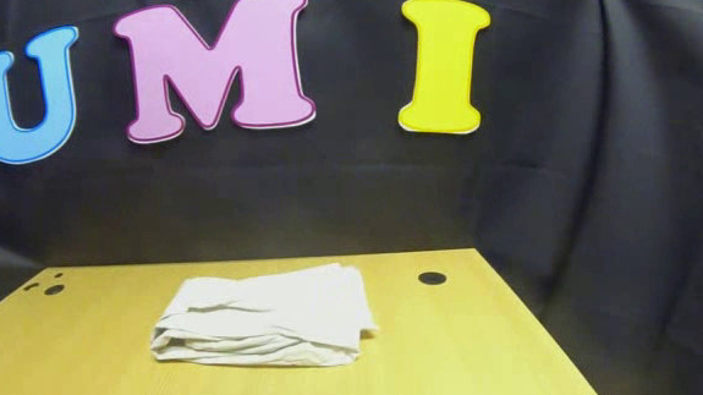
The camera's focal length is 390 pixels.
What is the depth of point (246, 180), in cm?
74.8
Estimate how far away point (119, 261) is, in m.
0.837
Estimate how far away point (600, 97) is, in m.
0.626
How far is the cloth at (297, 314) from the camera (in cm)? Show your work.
Real span ≈ 32.1 cm
Edges: (163, 314), (371, 314)
Span in the image = 371 − 163 = 208 px
Depth = focal length × real span / span in the image = 390 × 32.1 / 208 = 60.2 cm
